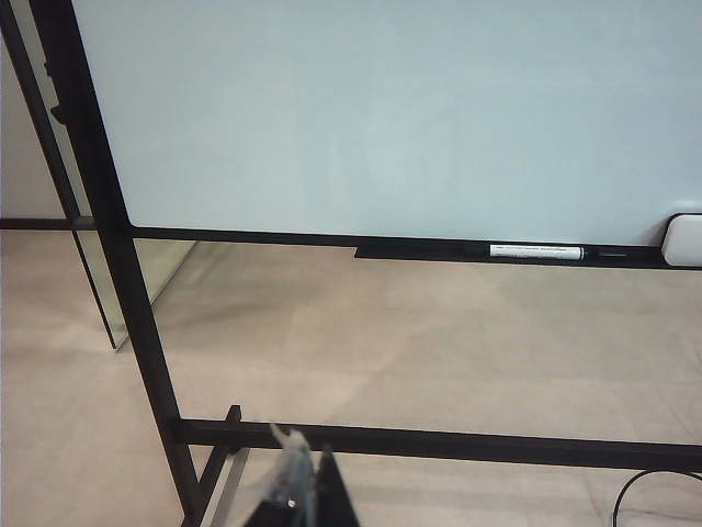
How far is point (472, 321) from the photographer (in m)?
1.62

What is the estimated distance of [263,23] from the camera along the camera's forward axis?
1.683 ft

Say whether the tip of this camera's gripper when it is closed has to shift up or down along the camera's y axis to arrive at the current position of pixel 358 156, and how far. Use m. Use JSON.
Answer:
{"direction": "up", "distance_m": 0.163}

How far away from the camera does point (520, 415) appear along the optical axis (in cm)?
126.9

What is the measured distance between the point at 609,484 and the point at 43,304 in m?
1.82

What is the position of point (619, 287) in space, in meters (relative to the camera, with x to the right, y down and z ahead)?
(0.910, 0.078, 1.760)

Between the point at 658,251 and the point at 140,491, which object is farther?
the point at 140,491

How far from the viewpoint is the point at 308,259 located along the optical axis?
1.99 metres

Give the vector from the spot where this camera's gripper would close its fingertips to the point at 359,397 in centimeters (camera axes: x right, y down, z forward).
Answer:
(0.6, 32.0, 124.2)

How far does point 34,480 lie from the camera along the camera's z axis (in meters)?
1.14

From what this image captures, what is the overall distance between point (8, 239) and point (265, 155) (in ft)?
7.13

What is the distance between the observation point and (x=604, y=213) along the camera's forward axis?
0.58 meters

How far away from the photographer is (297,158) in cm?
58.4

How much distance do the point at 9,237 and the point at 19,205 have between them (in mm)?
149

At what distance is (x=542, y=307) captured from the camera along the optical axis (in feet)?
5.47

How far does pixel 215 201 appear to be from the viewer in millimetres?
621

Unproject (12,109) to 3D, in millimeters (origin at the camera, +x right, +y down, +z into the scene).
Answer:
(-1395, -624, 1997)

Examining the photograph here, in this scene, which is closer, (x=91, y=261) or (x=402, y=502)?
(x=402, y=502)

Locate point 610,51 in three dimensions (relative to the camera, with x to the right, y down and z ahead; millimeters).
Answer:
(248, -212, 496)

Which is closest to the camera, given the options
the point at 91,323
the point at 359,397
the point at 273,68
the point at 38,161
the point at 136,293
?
the point at 273,68

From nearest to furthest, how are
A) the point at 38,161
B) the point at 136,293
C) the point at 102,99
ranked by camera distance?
the point at 102,99 < the point at 136,293 < the point at 38,161

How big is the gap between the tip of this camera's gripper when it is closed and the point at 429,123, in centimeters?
50.1

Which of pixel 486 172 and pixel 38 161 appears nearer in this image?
pixel 486 172

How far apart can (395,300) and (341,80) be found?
124.4cm

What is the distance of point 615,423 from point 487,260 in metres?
0.90

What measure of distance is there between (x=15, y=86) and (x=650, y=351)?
2.45 meters

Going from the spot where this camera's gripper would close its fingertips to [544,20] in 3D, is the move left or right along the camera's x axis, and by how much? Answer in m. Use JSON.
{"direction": "right", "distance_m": 0.189}
